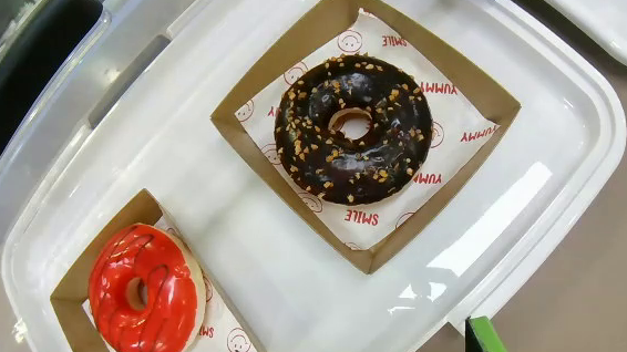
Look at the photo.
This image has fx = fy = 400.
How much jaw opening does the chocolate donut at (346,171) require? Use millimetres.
Looks like 91 mm.
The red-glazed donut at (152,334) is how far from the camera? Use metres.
I'd estimate 0.235 m.
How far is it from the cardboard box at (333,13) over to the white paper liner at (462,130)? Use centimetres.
~11.4 cm
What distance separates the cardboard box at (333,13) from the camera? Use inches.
About 9.7 in.
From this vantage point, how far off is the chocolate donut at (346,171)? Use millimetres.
That's 216 mm.
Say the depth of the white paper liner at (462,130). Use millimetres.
The depth is 237 mm.
